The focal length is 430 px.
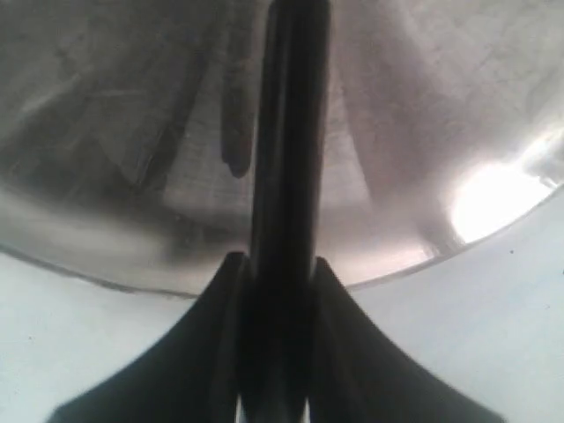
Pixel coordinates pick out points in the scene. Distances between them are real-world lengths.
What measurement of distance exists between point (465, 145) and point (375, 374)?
0.10 meters

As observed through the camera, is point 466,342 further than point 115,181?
Yes

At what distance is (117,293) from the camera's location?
0.14 m

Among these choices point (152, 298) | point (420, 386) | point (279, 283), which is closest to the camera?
point (420, 386)

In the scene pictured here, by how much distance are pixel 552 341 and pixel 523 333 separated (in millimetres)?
19

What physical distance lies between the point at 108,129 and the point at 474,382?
0.19 m

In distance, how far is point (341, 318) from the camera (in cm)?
8.9

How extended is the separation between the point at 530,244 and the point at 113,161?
0.16m

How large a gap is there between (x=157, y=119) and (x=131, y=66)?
0.051 ft

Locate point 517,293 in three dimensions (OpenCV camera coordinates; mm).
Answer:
(99, 42, 184)

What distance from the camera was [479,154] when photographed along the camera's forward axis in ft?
0.50

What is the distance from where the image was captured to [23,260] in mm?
133

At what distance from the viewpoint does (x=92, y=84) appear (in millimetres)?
118

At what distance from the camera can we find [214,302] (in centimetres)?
9.3

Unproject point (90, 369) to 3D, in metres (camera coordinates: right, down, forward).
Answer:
(-0.067, 0.062, 0.153)

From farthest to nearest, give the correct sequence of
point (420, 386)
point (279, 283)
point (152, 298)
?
point (152, 298), point (279, 283), point (420, 386)

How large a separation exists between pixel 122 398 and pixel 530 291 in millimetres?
178

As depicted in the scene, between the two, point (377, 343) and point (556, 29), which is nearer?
point (377, 343)

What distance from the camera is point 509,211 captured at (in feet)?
0.54

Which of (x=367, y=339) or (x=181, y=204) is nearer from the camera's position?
(x=367, y=339)

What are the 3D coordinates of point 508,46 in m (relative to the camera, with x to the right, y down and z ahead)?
(0.072, -0.046, 0.137)

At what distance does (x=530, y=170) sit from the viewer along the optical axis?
0.523 ft

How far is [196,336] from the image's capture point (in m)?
0.08
